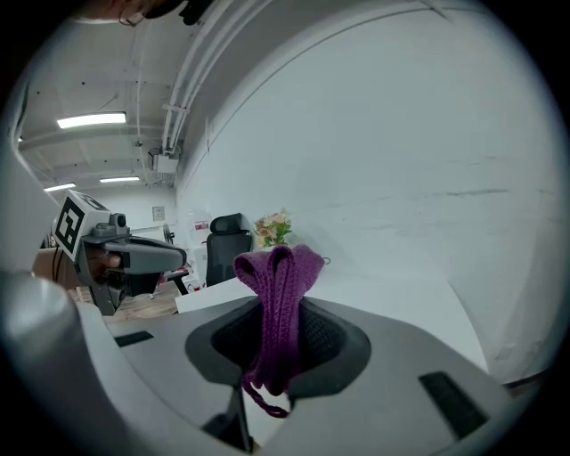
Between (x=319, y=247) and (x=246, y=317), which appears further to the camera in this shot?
(x=319, y=247)

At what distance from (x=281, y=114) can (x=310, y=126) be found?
265mm

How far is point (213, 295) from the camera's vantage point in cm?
48.5

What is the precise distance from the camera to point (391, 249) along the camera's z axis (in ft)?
1.406

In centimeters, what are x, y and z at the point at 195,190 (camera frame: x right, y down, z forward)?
(-154.3, -67.1, 206.0)

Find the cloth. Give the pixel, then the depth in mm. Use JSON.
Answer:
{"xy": [278, 303], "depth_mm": 87}

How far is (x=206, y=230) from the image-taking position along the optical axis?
1573 millimetres

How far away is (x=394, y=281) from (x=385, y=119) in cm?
63.1

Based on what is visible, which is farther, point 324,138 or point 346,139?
point 324,138

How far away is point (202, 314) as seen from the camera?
0.217 feet

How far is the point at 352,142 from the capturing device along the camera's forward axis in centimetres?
47.7

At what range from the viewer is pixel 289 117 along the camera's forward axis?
26.28 inches

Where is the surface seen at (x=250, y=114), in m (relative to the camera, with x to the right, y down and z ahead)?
(-0.275, -0.946, 0.902)

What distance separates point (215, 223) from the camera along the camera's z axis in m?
1.127

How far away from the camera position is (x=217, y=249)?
1089mm

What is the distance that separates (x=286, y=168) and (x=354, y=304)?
0.714 m

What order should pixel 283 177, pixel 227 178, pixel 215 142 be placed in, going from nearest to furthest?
pixel 283 177 < pixel 227 178 < pixel 215 142

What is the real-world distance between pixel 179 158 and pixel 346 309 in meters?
4.300
